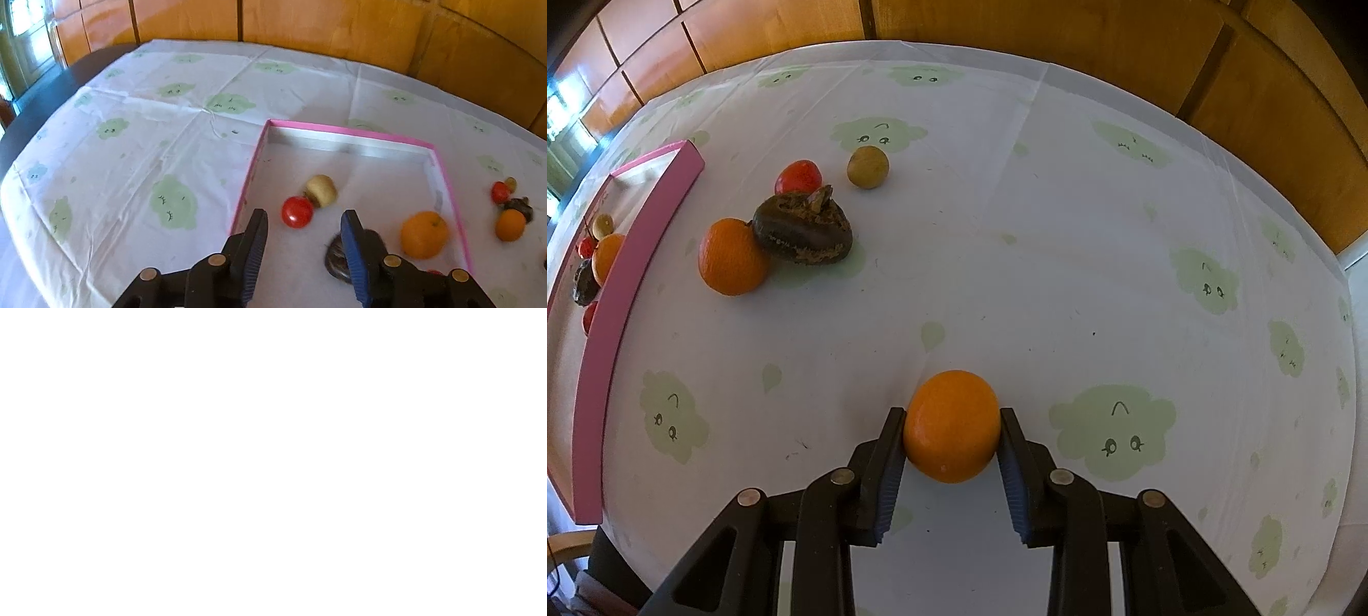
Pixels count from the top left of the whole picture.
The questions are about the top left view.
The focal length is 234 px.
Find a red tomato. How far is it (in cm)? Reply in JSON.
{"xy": [298, 212], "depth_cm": 17.2}
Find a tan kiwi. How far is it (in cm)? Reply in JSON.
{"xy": [322, 190], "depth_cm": 18.6}
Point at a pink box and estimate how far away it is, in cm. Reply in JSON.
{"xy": [351, 131], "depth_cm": 23.6}
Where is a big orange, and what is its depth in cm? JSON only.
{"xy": [423, 235], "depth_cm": 15.6}
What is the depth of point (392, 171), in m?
0.24
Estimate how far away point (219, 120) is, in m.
0.27
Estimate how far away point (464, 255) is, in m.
0.15
